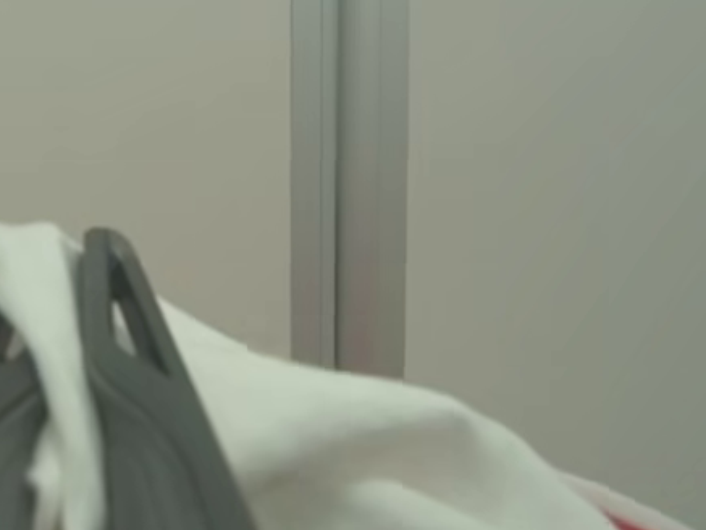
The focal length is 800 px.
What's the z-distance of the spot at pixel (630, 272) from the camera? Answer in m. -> The depth is 0.549 m.
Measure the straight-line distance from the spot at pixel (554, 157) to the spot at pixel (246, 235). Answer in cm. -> Close to 19.4 cm.
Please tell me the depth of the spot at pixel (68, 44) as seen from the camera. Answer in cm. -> Close to 36.6 cm.
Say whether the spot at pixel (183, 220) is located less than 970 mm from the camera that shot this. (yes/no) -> Yes
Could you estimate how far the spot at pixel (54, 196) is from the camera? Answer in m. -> 0.368 m or so.
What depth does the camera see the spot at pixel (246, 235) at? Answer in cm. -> About 42.3 cm from the camera.
